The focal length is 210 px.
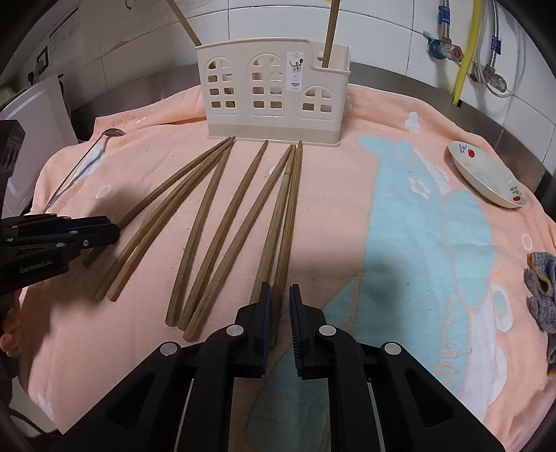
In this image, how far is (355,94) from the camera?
293 mm

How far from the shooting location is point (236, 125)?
0.851ft

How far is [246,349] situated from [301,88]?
0.258 metres

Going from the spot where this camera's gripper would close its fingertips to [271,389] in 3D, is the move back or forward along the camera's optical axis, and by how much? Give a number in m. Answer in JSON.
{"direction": "back", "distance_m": 0.033}

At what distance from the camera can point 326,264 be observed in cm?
14.8

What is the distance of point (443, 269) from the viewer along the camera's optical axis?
14.1 cm

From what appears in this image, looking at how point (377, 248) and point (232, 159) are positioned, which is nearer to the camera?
point (377, 248)

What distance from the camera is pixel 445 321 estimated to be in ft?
0.369

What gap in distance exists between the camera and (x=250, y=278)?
14.1 cm

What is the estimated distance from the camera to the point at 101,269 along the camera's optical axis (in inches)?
5.49

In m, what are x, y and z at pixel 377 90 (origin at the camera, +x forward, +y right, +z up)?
(0.280, 0.175, 0.255)

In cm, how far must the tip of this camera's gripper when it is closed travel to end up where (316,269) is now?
3.4

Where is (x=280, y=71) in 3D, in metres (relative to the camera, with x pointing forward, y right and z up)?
(0.192, 0.004, 0.189)

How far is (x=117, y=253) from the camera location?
0.494 ft

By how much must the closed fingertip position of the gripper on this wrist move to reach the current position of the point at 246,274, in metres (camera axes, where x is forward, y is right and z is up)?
(0.014, -0.022, 0.011)

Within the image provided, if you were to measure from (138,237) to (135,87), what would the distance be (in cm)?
38.5

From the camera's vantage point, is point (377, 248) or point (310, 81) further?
point (310, 81)

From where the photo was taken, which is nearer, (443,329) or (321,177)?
(443,329)

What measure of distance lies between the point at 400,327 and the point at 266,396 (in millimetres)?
94

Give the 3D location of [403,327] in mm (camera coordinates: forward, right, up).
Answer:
(115, 84, -60)

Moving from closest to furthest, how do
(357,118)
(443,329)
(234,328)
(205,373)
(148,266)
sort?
(205,373) < (234,328) < (443,329) < (148,266) < (357,118)

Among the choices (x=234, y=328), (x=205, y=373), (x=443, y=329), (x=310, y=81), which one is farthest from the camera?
(x=310, y=81)

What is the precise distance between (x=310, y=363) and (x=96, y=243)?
0.592ft

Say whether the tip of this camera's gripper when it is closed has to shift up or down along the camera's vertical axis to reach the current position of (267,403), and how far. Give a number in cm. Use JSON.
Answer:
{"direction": "down", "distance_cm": 5.4}

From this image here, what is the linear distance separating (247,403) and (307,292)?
3.13 inches

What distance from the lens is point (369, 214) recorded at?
182 mm

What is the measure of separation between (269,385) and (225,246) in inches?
4.02
